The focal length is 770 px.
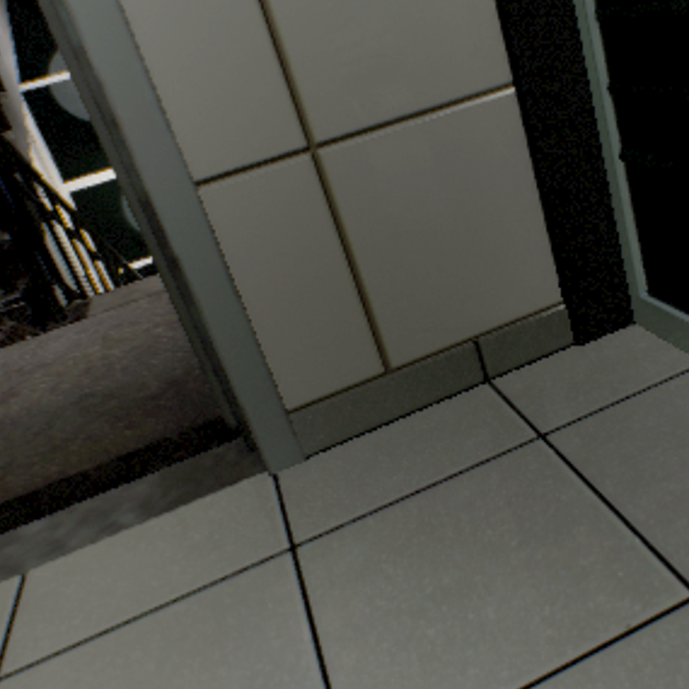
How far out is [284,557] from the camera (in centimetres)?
142

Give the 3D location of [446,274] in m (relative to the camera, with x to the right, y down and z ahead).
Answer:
(0.23, -0.15, 1.64)

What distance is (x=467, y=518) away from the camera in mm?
1328

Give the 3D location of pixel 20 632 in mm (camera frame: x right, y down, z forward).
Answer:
(-544, 496, 1503)

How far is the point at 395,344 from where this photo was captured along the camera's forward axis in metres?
1.67

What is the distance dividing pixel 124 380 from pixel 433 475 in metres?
1.29

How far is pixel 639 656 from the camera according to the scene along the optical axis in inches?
37.8

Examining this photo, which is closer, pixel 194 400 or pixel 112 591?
pixel 112 591

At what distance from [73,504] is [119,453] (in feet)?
0.62

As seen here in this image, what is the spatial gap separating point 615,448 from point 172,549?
852mm

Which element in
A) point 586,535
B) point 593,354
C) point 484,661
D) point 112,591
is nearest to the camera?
point 484,661

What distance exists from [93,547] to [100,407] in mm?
731

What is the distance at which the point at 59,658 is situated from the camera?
1396mm

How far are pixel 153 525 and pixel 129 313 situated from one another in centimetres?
160

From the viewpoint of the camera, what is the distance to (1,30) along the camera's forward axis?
4.76 meters

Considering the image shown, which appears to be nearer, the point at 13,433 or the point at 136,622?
the point at 136,622

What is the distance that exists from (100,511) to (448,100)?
3.74 feet

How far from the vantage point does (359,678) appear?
111 cm

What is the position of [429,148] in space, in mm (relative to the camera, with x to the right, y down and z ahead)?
(178, -398, 1540)

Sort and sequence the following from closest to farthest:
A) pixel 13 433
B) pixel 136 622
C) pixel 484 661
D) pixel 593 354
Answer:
pixel 484 661, pixel 136 622, pixel 593 354, pixel 13 433

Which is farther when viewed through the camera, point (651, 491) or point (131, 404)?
point (131, 404)

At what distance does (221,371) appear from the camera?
1.73 metres

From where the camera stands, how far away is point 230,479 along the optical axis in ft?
5.67
